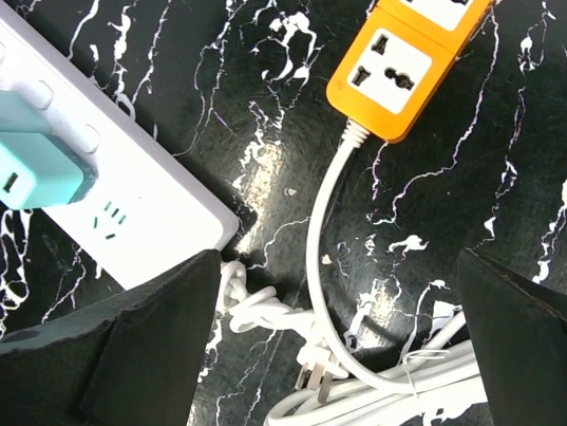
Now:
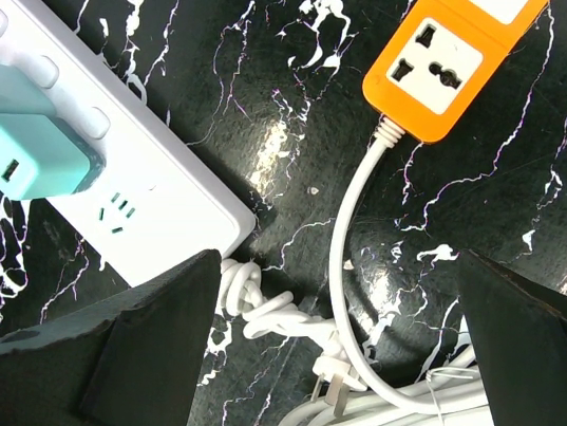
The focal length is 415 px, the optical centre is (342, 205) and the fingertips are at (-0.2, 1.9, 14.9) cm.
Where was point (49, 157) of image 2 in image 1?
[46, 170]
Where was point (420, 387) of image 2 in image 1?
[398, 370]
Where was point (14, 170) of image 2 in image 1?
[13, 182]
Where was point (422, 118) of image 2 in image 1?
[383, 119]
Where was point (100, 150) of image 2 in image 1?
[93, 163]
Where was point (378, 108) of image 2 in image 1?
[343, 112]
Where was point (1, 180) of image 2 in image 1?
[2, 191]
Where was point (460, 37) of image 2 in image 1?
[411, 44]
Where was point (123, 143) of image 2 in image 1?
[114, 156]
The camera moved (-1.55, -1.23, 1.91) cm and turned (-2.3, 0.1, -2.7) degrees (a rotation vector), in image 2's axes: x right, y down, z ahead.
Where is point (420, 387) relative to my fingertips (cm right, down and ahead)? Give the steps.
In image 1: (398, 370)
Lens distortion: small
Without the rotation = (398, 370) rotated by (2.3, -0.1, 2.7) degrees = (389, 353)
Parallax in y = 353 - 387 = -34 px
Pixels from centre = 353 - 205 = 148 px
Depth = (focal length * move down - pixels from centre * move ahead) / parallax = (415 * (-1.23) - 148 * 1.91) / (-34) = (-510.45 - 282.68) / (-34) = -793.13 / (-34) = 23.3 cm
Right of the camera = (x - centre x) * depth / focal length = (420 - 342) * 23.3 / 415 = 4.4 cm
Down from the camera = (y - centre y) * depth / focal length = (387 - 205) * 23.3 / 415 = 10.2 cm
From the fingertips = (right, down, depth) - fingertips = (4.4, 10.2, 23.3) - (-0.2, 1.9, 14.9) = (4.6, 8.3, 8.4) cm
Would the fingertips close on that exact spot? no
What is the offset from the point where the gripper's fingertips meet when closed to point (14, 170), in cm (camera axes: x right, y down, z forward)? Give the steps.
In image 1: (13, 182)
Lens distortion: small
Without the rotation = (13, 182) rotated by (2.3, -0.1, 2.7) degrees = (12, 150)
Parallax in y = 150 - 170 = -20 px
Pixels from centre = 150 - 205 = -55 px
Depth = (focal length * move down - pixels from centre * move ahead) / parallax = (415 * (-1.23) - (-55) * 1.91) / (-20) = (-510.45 - (-105.05)) / (-20) = -405.4 / (-20) = 20.3 cm
Right of the camera ≈ -16.3 cm
Down from the camera ≈ -1.7 cm
From the fingertips = (right, down, depth) - fingertips = (-16.3, -1.7, 20.3) - (-0.2, 1.9, 14.9) = (-16.1, -3.6, 5.4) cm
Would the fingertips close on that exact spot? no
